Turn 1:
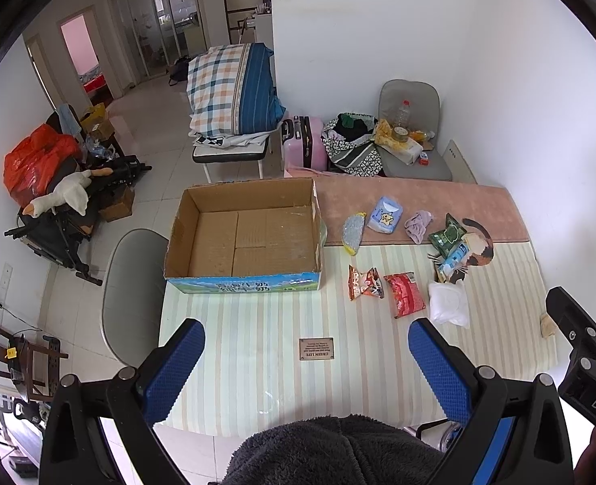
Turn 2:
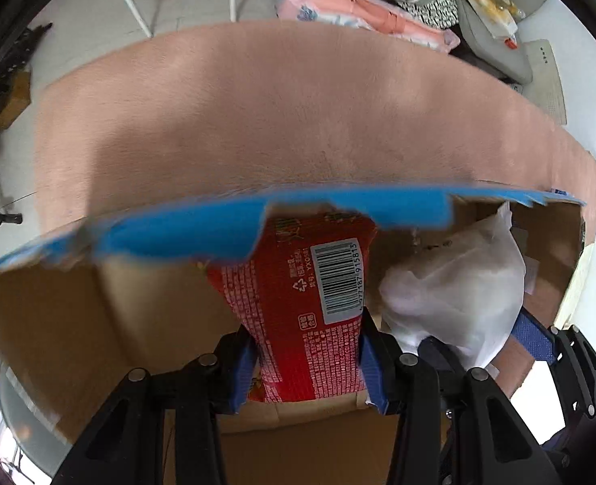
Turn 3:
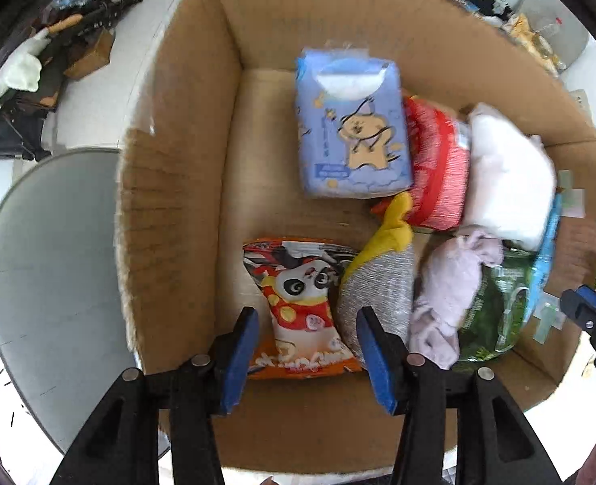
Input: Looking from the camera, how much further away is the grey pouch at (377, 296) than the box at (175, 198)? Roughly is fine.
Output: Around 34 mm.
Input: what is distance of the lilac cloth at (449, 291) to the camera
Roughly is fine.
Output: Around 148 mm.
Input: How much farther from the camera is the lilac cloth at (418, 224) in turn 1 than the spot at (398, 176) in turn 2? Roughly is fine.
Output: 436 mm.
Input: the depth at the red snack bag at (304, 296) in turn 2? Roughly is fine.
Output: Around 92 mm.
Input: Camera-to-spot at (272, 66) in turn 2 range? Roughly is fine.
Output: Around 122 mm.
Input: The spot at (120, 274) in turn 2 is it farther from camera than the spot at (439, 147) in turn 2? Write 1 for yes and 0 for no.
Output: 0
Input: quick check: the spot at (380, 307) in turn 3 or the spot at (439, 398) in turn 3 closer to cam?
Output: The spot at (439, 398) in turn 3.
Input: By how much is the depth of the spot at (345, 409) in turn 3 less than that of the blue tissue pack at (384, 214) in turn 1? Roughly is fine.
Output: 482 mm.
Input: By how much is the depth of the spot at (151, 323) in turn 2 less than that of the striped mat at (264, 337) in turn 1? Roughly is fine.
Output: 358 mm.
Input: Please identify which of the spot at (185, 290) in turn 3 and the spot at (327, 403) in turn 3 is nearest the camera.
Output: The spot at (185, 290) in turn 3.
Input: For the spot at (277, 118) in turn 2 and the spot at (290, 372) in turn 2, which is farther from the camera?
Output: The spot at (277, 118) in turn 2.
